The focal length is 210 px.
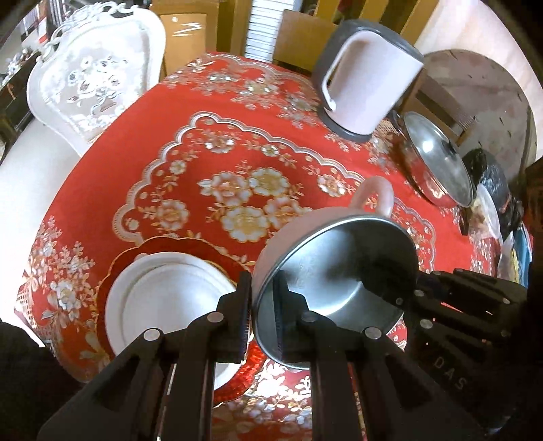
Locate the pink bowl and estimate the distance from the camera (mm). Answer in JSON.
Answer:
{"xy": [336, 288], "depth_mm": 135}

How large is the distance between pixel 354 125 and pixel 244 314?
16.38 inches

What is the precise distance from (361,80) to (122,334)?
1.624ft

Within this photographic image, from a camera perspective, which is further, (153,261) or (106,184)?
(106,184)

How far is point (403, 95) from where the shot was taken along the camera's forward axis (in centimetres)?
61.7

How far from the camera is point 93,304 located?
0.686ft

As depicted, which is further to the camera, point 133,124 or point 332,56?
point 133,124

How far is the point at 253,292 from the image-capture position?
98 mm

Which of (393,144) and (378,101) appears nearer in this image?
(378,101)

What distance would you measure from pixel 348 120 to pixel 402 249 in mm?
349

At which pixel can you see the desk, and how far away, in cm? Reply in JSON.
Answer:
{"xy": [204, 142], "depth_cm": 33.1}

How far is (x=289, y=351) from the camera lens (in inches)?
2.56

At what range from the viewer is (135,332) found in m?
0.16

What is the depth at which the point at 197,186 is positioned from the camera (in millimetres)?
299

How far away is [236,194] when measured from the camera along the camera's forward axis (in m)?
0.30

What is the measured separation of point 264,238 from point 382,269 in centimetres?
18.4

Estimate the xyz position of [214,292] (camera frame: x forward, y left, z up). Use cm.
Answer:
(19.7, 4.6, -7.0)

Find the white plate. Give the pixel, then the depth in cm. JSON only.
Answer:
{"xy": [163, 305], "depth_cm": 18.4}

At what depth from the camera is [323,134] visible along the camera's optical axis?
1.259 feet

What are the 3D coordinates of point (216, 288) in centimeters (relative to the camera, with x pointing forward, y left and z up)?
(19.8, 4.4, -6.5)
